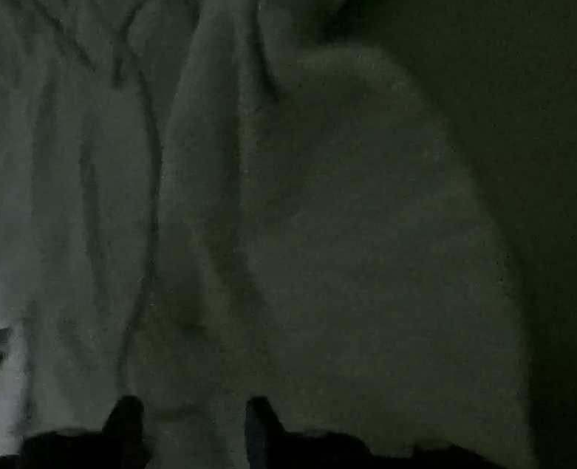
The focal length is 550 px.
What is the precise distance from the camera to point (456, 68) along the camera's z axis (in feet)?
0.48

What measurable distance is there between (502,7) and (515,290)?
76mm

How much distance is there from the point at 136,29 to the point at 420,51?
0.15m

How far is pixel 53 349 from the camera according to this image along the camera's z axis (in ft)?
1.18

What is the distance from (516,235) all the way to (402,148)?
0.04 meters

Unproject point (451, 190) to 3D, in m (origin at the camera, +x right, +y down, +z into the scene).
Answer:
(0.047, -0.013, 0.152)

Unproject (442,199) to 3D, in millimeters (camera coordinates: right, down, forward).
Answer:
(45, -10, 154)

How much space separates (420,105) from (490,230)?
0.04m

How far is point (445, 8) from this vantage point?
0.14 meters

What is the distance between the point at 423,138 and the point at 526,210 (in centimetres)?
3.7

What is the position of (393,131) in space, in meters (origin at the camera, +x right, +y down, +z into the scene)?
(0.032, -0.031, 0.163)

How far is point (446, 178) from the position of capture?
153 millimetres

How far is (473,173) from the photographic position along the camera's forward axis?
0.483 ft

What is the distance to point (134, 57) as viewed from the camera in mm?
249

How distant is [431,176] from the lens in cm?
15.7

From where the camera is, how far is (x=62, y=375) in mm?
354

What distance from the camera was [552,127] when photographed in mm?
129
